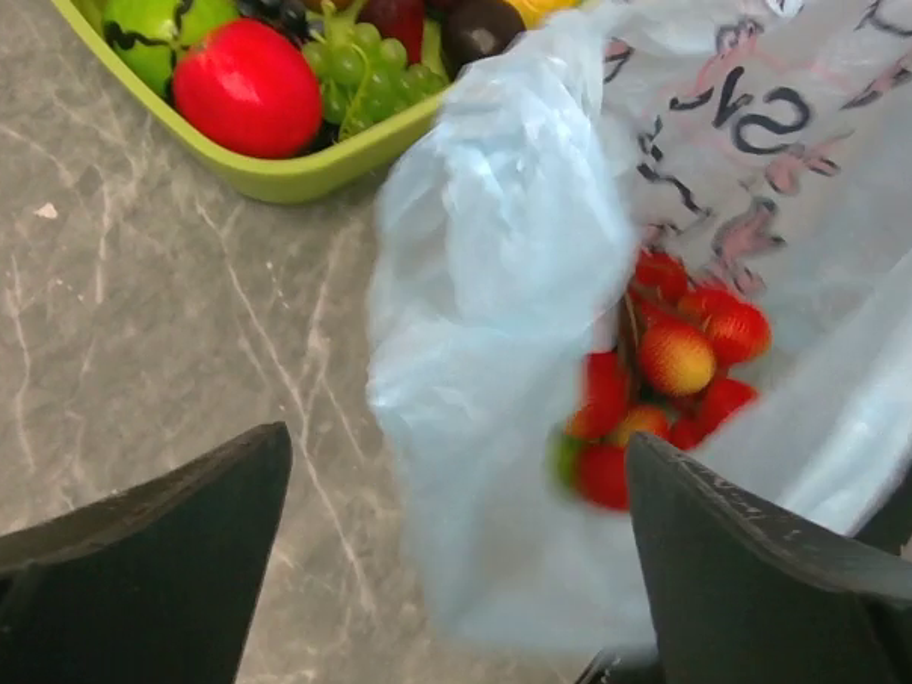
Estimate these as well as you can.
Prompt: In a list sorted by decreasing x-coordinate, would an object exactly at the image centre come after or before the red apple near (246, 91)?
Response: before

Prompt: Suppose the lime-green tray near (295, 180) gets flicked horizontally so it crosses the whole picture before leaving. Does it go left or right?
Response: right

